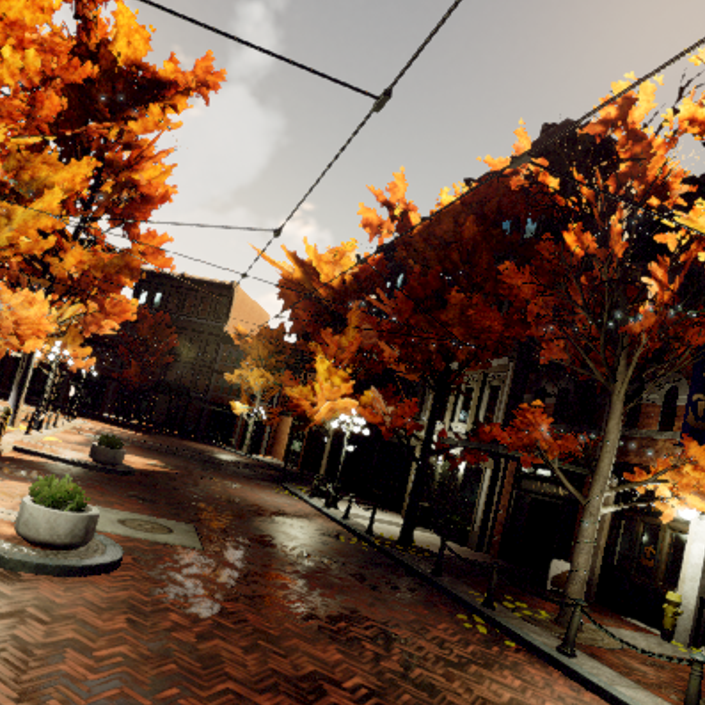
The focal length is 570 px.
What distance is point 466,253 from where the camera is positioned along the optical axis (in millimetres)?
14232

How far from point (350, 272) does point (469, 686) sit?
2111 centimetres

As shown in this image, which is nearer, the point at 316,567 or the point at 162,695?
the point at 162,695

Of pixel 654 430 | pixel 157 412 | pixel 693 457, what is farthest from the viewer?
pixel 157 412

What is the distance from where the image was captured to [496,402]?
19.8 m

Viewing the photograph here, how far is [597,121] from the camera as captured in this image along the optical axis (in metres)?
11.2

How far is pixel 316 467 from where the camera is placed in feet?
123

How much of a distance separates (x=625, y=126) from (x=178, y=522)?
11.5 metres

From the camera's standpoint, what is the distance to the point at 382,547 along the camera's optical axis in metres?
14.2

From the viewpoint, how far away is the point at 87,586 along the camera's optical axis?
648 cm

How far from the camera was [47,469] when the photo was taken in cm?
1390

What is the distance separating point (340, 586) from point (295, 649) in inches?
138

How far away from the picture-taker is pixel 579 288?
1064 cm

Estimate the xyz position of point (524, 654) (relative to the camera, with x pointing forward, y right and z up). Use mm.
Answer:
(8550, 2572, -4603)

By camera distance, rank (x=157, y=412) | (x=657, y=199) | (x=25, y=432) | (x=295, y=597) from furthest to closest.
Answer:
(x=157, y=412)
(x=25, y=432)
(x=657, y=199)
(x=295, y=597)

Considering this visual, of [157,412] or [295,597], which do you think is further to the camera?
[157,412]

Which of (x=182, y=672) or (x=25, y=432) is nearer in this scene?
(x=182, y=672)

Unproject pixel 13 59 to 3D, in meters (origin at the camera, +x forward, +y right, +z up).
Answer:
(6.98, -4.24, 3.61)

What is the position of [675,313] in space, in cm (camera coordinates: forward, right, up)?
(1096, 578, 64)

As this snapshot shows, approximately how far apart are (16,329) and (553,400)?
1464 cm

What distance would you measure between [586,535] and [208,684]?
319 inches

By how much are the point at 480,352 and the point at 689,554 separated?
6.36 meters

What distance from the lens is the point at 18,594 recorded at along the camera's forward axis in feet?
18.8
